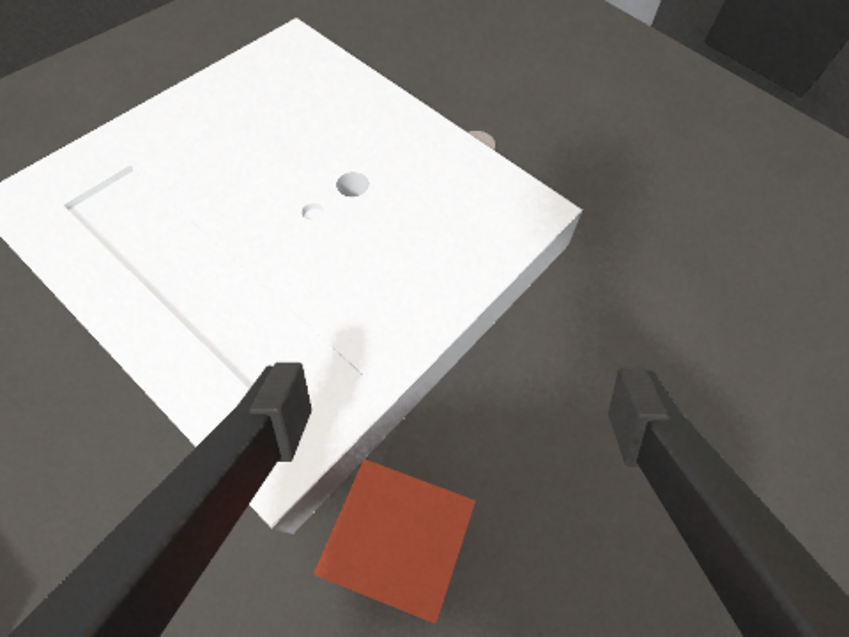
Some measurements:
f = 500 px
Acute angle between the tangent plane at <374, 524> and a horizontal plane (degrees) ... 0 deg
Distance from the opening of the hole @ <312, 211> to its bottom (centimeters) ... 0.4 centimetres
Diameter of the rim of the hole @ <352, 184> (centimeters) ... 1.5 centimetres
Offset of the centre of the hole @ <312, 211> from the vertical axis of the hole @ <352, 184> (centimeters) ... 2.2 centimetres
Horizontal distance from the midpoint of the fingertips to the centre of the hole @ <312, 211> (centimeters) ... 10.9 centimetres
